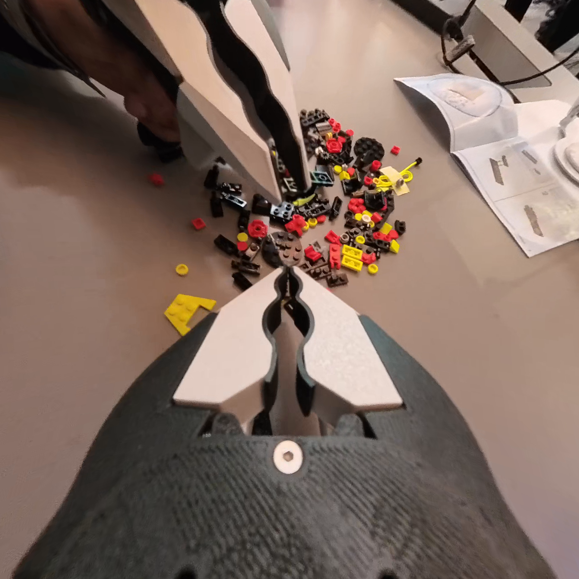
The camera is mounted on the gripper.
- Distance, the yellow wedge plate seen at (x=188, y=308) to the dark round plate seen at (x=286, y=247), in cm? Round it. Number only.
= 8
- At what distance from the camera does the dark round plate seen at (x=286, y=247) appear, in cm? Round it. Number only.
= 19
- How far apart are the surface at (x=251, y=130) and the surface at (x=314, y=490) in real space, point to point, in cm? Round it. Number only.
= 14
- Please determine how far apart the surface at (x=286, y=70) and the surface at (x=74, y=273) are. (Unit: cm) Round it. Number only.
= 18
- Which is at a greater distance from the camera, the surface at (x=74, y=273) or the surface at (x=242, y=91)?
= surface at (x=74, y=273)
